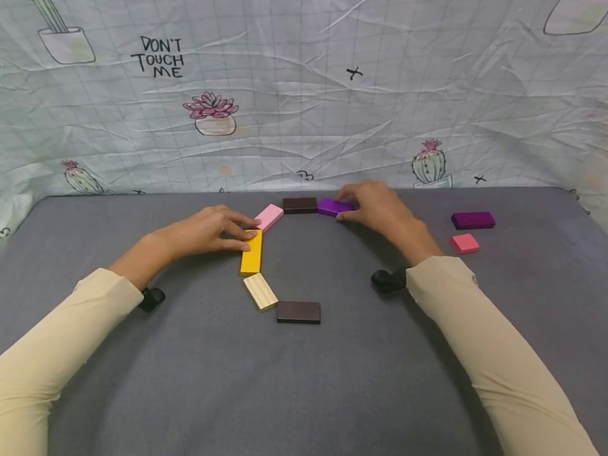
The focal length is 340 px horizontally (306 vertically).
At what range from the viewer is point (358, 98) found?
20.22 inches

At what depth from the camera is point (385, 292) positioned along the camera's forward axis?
0.49m

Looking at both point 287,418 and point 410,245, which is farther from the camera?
point 410,245

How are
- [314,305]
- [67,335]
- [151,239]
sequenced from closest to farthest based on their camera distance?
[67,335] < [151,239] < [314,305]

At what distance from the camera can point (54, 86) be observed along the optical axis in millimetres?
462

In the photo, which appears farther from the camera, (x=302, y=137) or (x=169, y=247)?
(x=302, y=137)

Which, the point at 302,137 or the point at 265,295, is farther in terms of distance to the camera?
the point at 302,137

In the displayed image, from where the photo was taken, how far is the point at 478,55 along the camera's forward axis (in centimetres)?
47.1

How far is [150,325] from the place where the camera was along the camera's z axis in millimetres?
467

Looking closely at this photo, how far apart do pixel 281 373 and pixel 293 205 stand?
0.31 meters

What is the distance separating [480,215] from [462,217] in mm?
29

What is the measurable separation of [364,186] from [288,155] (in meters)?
0.15

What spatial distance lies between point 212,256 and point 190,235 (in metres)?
0.08

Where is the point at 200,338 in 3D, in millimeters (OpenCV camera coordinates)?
(-144, 170, 458)

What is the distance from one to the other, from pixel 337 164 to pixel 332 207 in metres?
0.09

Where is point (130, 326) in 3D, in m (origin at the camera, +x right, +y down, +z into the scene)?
(-0.248, 0.156, 0.463)

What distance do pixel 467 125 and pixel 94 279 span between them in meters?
0.59

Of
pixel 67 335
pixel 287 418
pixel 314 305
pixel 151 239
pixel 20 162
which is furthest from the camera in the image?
pixel 20 162

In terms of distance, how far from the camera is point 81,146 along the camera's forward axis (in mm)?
545

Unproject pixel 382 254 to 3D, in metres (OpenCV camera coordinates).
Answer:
(0.126, 0.048, 0.563)

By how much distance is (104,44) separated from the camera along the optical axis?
422mm

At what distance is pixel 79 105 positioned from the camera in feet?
1.61

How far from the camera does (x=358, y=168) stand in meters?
0.62
